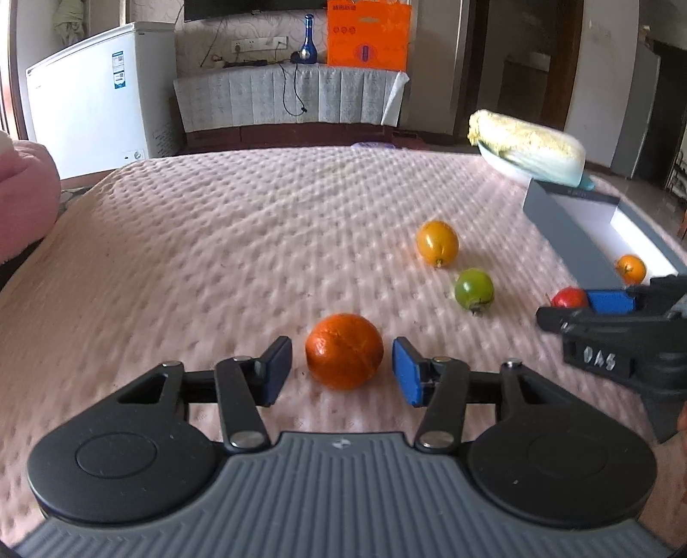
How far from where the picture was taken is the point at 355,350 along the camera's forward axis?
0.150 metres

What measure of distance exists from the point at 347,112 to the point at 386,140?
0.274 meters

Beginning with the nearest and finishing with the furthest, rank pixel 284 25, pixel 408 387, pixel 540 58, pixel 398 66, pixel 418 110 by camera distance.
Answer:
1. pixel 408 387
2. pixel 398 66
3. pixel 284 25
4. pixel 418 110
5. pixel 540 58

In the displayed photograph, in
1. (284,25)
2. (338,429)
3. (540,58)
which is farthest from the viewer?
(540,58)

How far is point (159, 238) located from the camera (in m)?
0.258

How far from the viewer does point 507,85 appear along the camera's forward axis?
269.7 cm

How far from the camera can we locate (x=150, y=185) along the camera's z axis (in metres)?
0.344

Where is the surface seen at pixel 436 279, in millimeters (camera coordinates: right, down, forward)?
(71, 7, 233)

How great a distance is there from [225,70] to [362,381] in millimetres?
1809

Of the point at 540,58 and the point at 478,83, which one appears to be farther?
the point at 478,83

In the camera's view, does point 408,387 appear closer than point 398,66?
Yes

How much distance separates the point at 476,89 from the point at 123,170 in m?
3.503

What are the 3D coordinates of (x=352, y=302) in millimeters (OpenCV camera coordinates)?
(7, 22, 211)

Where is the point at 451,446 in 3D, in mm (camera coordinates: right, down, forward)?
(22, 36, 56)

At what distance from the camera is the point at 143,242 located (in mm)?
250

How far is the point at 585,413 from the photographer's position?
0.180 ft

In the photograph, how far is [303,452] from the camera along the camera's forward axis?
0.055 m

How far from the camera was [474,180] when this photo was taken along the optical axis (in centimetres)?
38.6

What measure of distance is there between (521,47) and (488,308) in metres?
3.787

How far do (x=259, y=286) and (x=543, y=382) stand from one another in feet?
0.604

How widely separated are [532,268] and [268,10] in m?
2.011

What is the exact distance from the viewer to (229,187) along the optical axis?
1.105 feet
